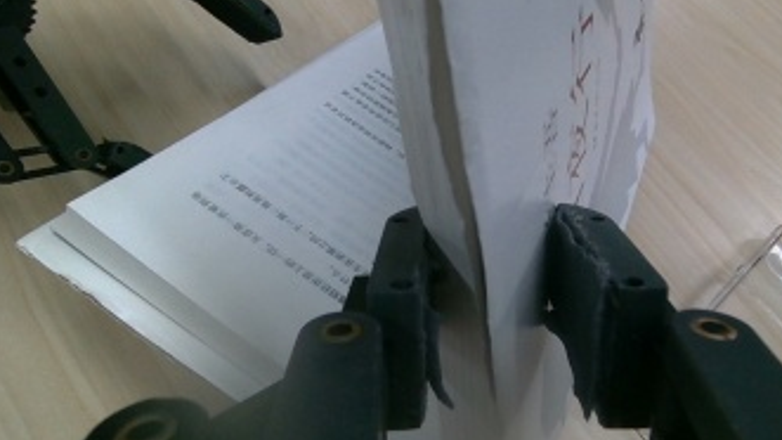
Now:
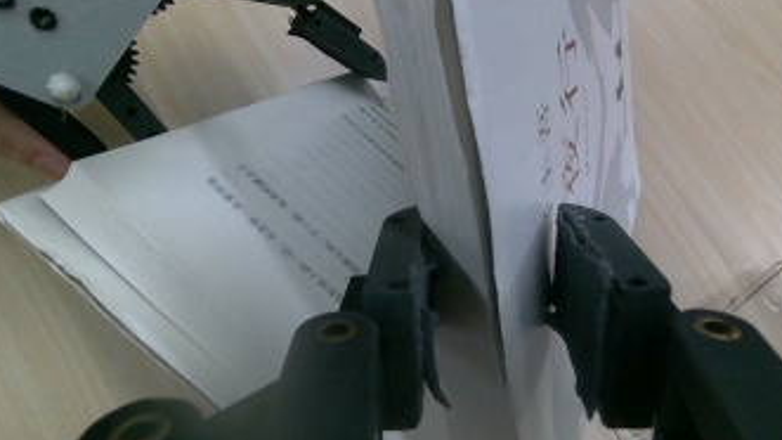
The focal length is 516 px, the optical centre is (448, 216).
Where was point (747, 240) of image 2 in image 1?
[743, 208]
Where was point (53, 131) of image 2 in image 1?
moved
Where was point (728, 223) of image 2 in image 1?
[722, 193]
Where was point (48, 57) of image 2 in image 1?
out of view
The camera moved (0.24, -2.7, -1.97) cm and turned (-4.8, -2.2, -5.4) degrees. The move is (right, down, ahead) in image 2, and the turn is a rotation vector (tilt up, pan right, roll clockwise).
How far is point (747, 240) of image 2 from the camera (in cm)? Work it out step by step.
In image 1: (743, 208)
Lens distortion: small
With the camera's turn undone = (743, 208) rotated by (4.8, 2.2, 5.4) degrees = (772, 194)
Shift in y = 194 - 240 = -46 px
Pixels from centre = 194 - 216 = -22 px
Depth = (focal length * move down - pixels from centre * move ahead) / shift = (516 * (-2.7) - (-22) * (-1.97)) / (-46) = (-1393.2 - 43.34) / (-46) = -1436.54 / (-46) = 31.2 cm
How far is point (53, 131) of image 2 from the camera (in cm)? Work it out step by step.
In image 1: it moved, so can't triangulate
Depth: about 16.4 cm
